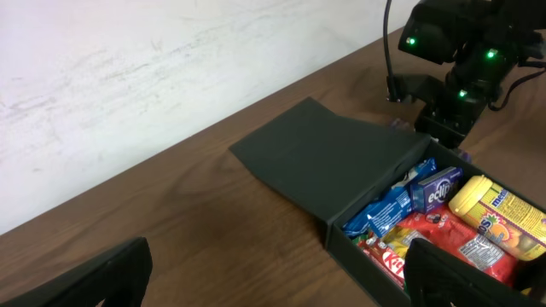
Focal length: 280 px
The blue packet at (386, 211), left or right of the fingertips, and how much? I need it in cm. Right 14.2 centimeters.
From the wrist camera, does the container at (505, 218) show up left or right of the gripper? Right.
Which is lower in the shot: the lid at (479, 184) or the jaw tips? The jaw tips.
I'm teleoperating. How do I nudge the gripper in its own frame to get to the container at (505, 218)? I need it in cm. Right 25.3 centimeters, down 12.4 centimeters, forward 16.8 centimeters.
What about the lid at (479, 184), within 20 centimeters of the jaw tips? No.
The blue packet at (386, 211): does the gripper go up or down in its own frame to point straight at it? Down.
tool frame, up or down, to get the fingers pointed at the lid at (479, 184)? Down.
